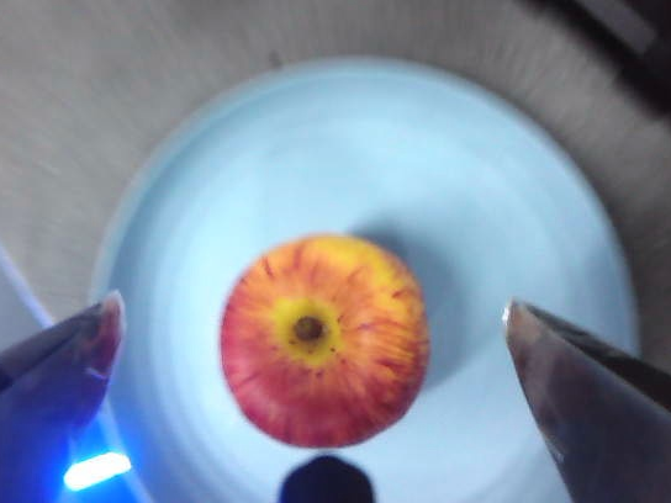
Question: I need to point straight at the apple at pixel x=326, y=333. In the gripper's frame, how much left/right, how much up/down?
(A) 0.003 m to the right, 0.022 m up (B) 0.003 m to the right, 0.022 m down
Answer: B

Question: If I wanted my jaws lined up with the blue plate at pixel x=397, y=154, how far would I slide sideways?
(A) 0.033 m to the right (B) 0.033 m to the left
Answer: A

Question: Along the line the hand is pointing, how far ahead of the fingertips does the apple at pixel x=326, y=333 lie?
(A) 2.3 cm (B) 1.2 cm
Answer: A

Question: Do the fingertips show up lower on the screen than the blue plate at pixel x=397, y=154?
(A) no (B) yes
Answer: B

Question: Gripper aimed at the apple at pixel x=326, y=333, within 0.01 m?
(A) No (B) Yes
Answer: A

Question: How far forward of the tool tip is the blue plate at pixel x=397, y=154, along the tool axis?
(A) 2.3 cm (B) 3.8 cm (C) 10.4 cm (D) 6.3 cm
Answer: C

